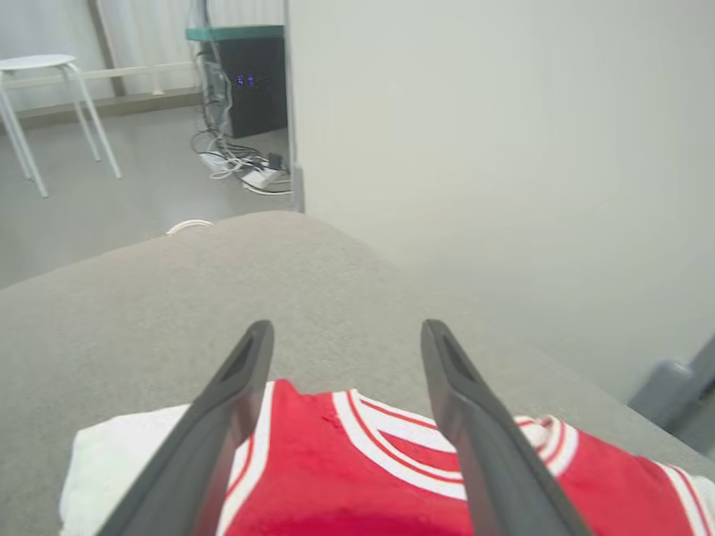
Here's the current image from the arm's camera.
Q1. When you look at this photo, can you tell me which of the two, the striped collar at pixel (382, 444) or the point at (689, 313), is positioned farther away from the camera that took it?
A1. the point at (689, 313)

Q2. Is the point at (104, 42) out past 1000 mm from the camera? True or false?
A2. true

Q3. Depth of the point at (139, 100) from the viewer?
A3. 2629 mm

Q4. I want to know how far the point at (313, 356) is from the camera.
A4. 300 mm

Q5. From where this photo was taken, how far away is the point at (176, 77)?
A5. 2817 mm

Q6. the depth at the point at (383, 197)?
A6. 868 mm

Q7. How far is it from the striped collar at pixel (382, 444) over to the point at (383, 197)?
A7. 696 mm

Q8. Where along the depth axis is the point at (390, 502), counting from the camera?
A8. 195 mm

